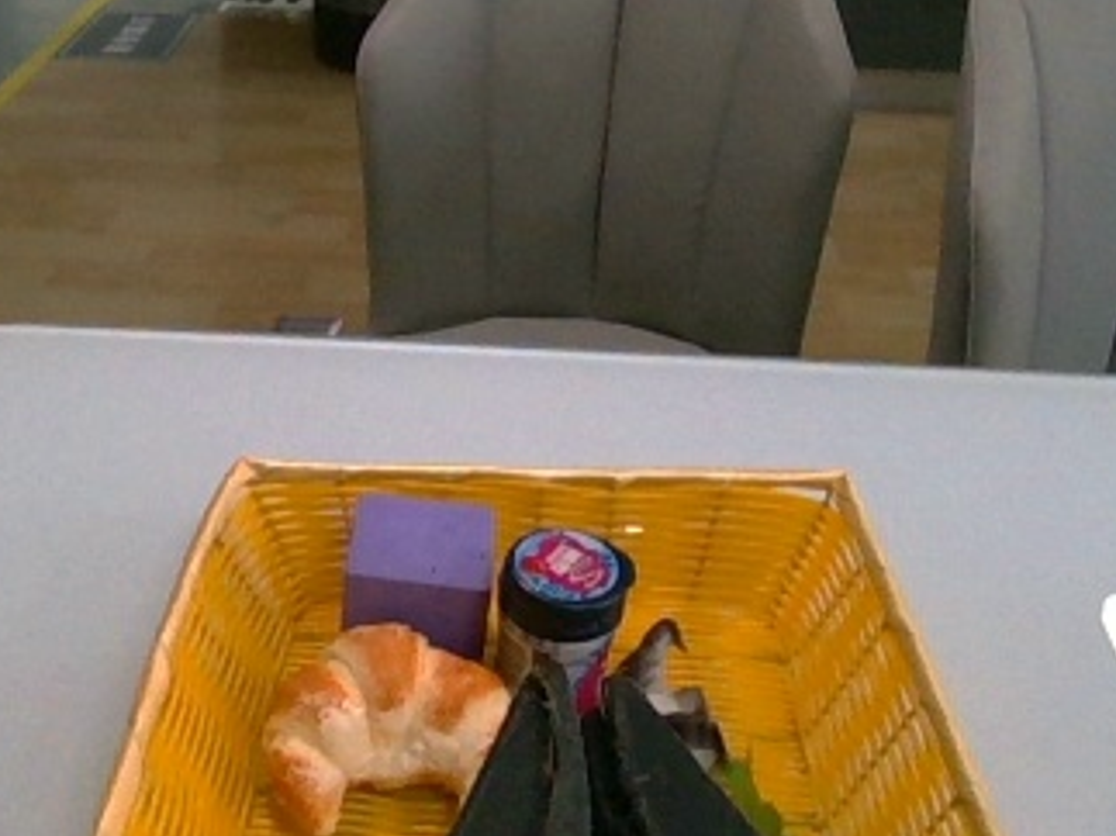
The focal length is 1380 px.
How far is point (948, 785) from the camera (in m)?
0.464
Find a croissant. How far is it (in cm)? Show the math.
Position in the image: (388, 713)
Opposite edges: (266, 753), (498, 684)
Span in pixels = √((498 − 266)² + (753 − 684)²) = 242 px
Real span ≈ 9.0 cm
Distance from the camera = focal length × real span ÷ span in pixels = 1380 × 9.0 ÷ 242 = 51.3 cm
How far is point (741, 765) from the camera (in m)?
0.514
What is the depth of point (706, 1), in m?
1.117
